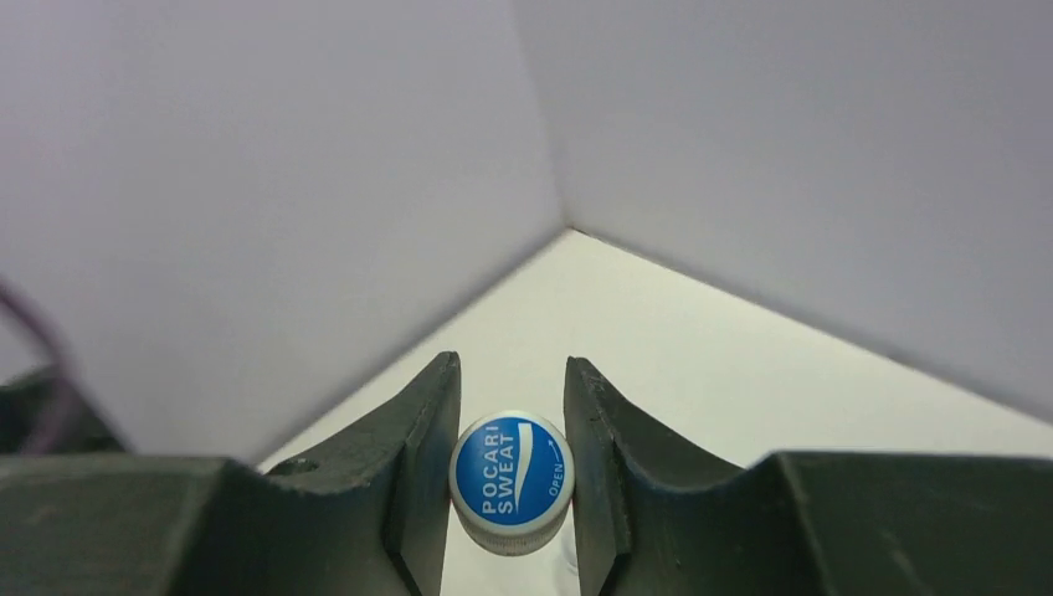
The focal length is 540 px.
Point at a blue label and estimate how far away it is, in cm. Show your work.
Position in the image: (509, 460)
Edges: (456, 471), (564, 471)
Apparent size = 564 - 456 = 108 px
Physical size ≈ 2.5 cm
Distance = focal length × physical size / apparent size = 540 × 2.5 / 108 = 12.5 cm
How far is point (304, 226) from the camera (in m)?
0.686
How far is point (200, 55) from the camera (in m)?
0.549
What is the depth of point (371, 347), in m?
0.817
